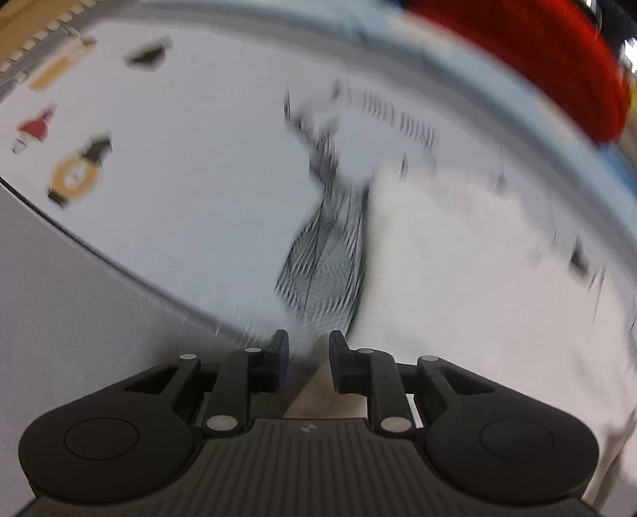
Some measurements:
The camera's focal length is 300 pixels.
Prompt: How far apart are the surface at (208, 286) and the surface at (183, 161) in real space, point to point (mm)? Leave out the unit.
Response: 108

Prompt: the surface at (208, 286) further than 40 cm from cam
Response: No

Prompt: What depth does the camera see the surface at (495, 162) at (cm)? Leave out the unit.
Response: 28.8

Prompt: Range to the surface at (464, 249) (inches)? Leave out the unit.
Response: 9.1

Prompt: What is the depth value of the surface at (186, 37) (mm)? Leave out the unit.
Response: 276

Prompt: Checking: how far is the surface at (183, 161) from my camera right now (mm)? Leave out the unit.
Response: 213

